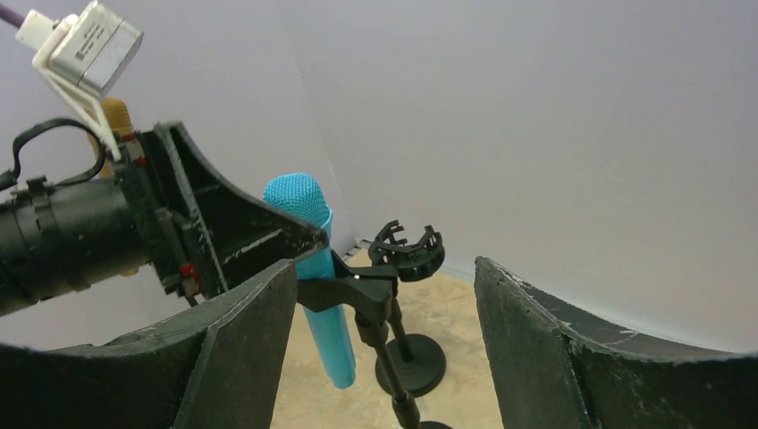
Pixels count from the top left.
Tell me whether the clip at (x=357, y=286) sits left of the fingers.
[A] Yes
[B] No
[A] Yes
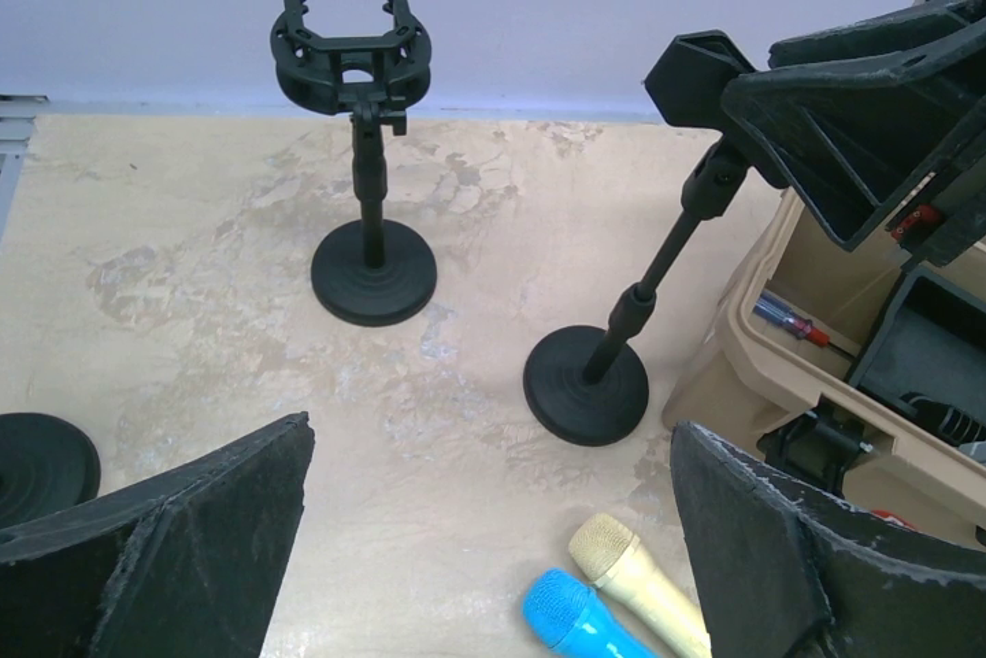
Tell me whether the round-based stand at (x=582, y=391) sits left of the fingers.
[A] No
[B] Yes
[A] No
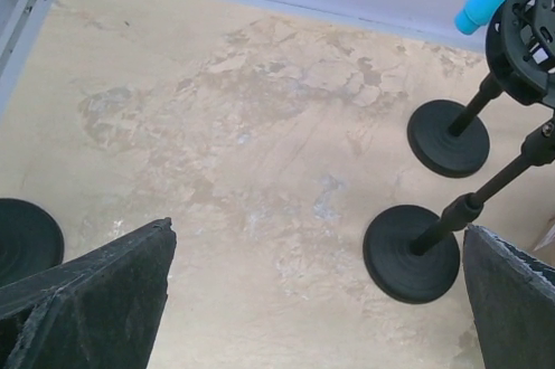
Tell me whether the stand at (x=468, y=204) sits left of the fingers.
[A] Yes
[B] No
[B] No
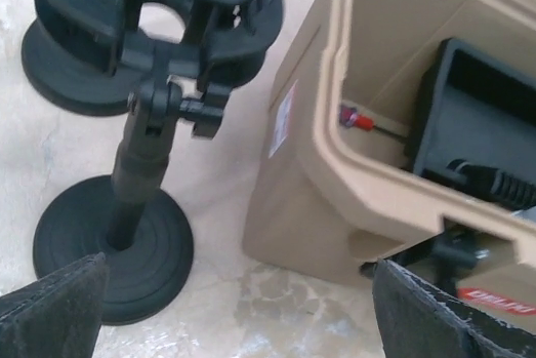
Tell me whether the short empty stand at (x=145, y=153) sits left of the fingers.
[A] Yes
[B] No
[A] Yes
